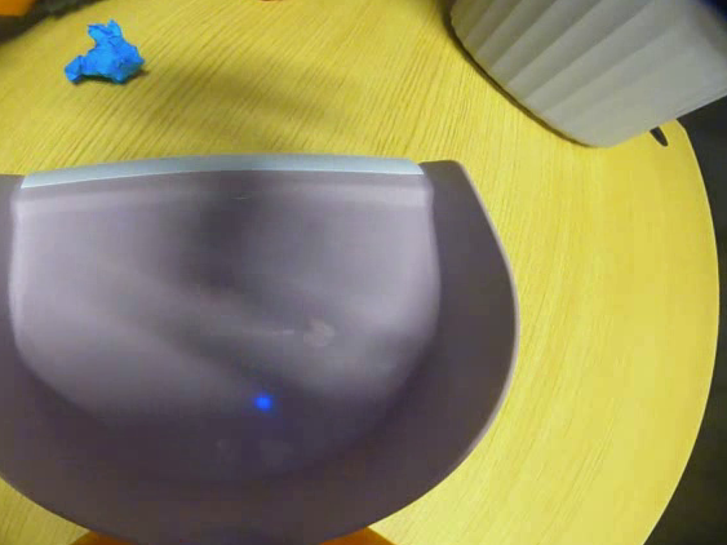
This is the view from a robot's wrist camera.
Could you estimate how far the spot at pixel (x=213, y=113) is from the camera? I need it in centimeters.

20.0cm

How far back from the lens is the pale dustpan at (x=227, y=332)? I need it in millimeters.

150mm

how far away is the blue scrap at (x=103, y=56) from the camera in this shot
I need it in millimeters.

166mm

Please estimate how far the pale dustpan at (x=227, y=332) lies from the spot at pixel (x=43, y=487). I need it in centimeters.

9.3cm

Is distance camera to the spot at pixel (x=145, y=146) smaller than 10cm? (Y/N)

N

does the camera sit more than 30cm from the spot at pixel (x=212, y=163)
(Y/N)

N

